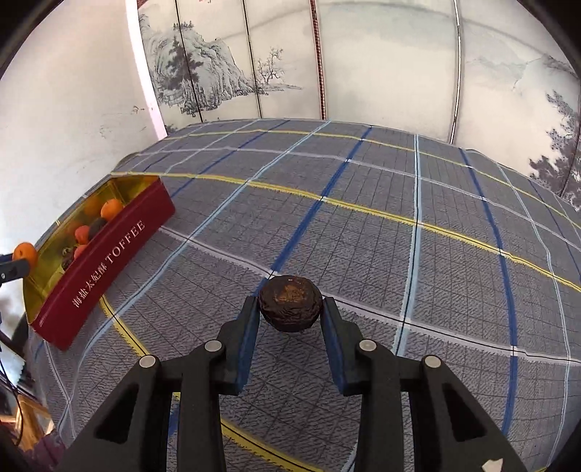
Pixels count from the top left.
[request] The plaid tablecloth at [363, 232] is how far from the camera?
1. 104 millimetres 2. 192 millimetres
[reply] 2
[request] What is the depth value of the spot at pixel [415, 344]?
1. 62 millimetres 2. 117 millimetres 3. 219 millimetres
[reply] 2
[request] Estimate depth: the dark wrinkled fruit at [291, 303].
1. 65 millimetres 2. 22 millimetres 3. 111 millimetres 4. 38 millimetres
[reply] 3
